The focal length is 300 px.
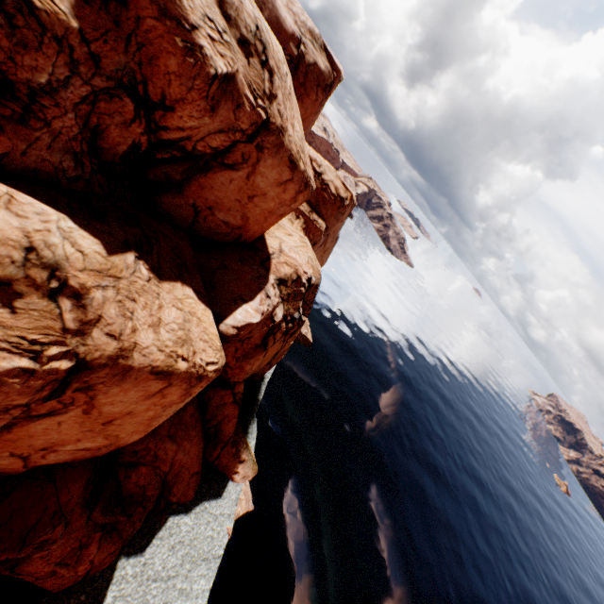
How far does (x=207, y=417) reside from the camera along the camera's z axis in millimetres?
25422

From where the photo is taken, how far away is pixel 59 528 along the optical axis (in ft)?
51.9

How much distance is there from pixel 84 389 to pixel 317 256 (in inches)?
1567

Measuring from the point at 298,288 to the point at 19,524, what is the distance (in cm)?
2218

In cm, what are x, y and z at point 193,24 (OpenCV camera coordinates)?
(-465, -1196, 1299)

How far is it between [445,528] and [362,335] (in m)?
35.5

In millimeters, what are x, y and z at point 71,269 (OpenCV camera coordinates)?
(-8452, -1193, 11062)

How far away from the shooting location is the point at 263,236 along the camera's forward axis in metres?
27.9

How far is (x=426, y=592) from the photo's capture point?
3750cm

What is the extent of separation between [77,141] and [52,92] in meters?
1.75

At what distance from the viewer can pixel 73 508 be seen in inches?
658

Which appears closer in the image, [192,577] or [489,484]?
[192,577]

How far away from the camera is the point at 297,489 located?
3303 cm

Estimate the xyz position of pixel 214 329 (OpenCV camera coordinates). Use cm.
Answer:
(-546, 174, 1888)

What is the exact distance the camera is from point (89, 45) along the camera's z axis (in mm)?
11430

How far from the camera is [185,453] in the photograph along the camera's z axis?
22.0m

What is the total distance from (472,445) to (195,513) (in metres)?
74.5

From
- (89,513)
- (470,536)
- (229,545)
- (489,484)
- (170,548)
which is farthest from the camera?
(489,484)

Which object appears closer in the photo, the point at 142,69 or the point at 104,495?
the point at 142,69

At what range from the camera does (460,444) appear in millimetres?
70375

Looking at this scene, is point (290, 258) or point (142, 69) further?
point (290, 258)

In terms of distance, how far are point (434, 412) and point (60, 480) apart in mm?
71203

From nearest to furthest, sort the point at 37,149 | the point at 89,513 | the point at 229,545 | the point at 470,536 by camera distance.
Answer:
the point at 37,149, the point at 89,513, the point at 229,545, the point at 470,536
